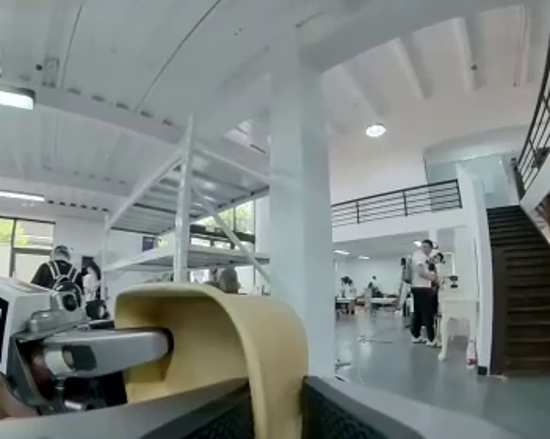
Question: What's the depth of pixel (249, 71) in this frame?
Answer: ~1743 millimetres.

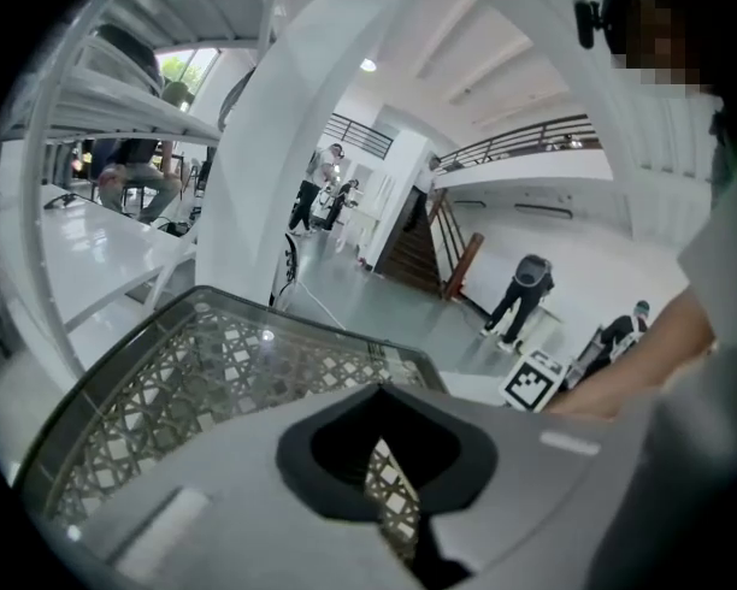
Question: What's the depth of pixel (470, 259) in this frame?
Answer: ~2879 millimetres.

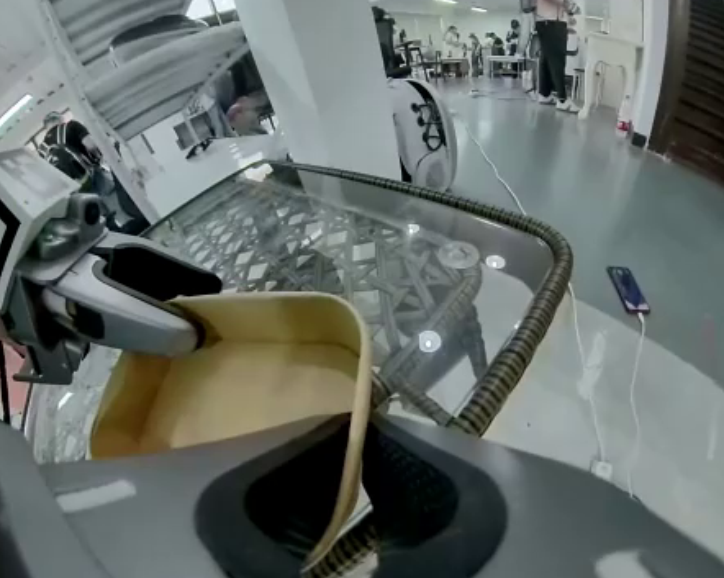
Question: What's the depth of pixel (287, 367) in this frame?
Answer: ~142 millimetres.

